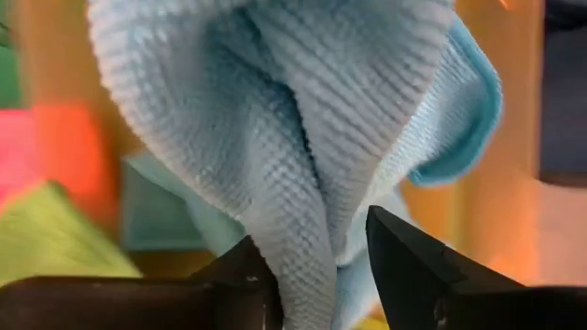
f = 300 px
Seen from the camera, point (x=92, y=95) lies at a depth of 16.9 centimetres.
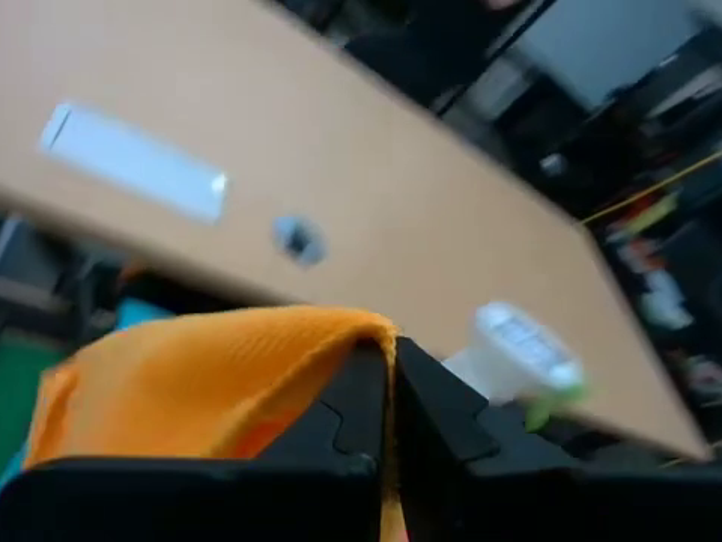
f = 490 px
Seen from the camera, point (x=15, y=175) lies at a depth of 38.8 centimetres.
